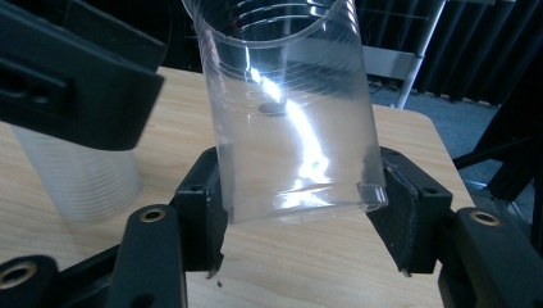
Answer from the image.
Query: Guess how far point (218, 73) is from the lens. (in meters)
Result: 0.079
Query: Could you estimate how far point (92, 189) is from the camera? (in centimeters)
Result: 21.9
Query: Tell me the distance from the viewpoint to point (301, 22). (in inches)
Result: 2.8
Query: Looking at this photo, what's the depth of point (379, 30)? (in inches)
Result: 73.2
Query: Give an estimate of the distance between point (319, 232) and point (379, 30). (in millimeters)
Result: 1964
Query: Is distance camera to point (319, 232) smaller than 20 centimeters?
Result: No.
